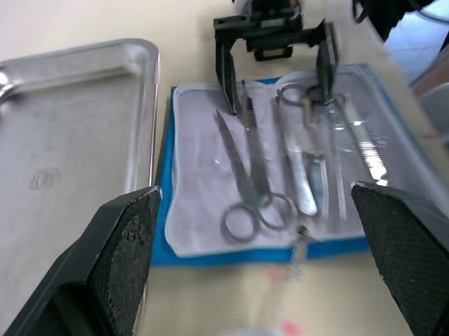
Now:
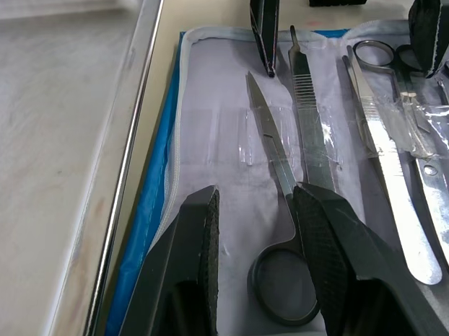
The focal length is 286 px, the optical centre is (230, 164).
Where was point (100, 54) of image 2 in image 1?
[120, 107]
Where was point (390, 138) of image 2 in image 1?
[297, 145]
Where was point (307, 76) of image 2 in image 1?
[253, 111]
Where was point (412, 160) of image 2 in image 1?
[309, 156]
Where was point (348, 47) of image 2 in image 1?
[278, 90]
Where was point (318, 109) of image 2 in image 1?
[259, 131]
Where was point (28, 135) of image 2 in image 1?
[84, 165]
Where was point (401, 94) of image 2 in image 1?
[307, 118]
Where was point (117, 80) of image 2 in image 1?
[135, 124]
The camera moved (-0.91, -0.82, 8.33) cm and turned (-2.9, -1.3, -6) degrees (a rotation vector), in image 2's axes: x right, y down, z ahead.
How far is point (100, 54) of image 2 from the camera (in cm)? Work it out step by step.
In image 1: (120, 107)
Lens distortion: small
Without the rotation = (120, 107) rotated by (2.9, 1.3, 6) degrees = (133, 81)
Shift in x = 133 − 100 = 33 px
Pixels from centre = 133 − 230 = -97 px
Depth = (focal length × move right − pixels from centre × move ahead) ÷ shift = (286 × (-0.91) − (-97) × 8.33) ÷ 33 = (-260.26 − (-808.01)) ÷ 33 = 547.75 ÷ 33 = 16.6 cm
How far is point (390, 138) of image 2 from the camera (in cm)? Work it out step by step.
In image 1: (297, 145)
Lens distortion: small
Without the rotation = (297, 145) rotated by (2.9, 1.3, 6) degrees = (307, 138)
Shift in x = 307 − 390 = -83 px
Pixels from centre = 307 − 230 = 77 px
Depth = (focal length × move right − pixels from centre × move ahead) ÷ shift = (286 × (-0.91) − 77 × 8.33) ÷ (-83) = (-260.26 − 641.41) ÷ (-83) = -901.67 ÷ (-83) = 10.9 cm
